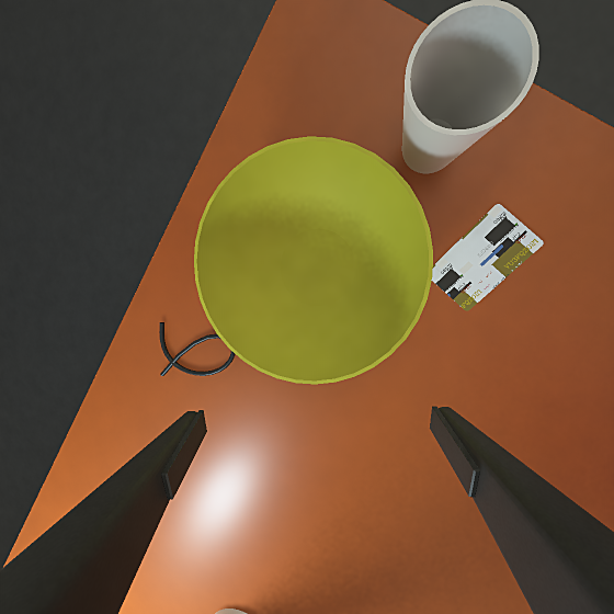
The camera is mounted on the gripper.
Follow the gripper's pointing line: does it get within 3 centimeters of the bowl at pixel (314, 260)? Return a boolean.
False
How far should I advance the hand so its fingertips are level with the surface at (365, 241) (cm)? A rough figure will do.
Something like 17 centimeters.
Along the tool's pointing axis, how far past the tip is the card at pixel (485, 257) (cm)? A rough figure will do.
Approximately 15 centimeters.
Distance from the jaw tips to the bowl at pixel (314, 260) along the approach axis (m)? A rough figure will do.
That'd be 0.18 meters.
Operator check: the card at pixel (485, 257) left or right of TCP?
It's right for the card at pixel (485, 257).
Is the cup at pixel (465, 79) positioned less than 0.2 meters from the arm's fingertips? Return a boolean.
False
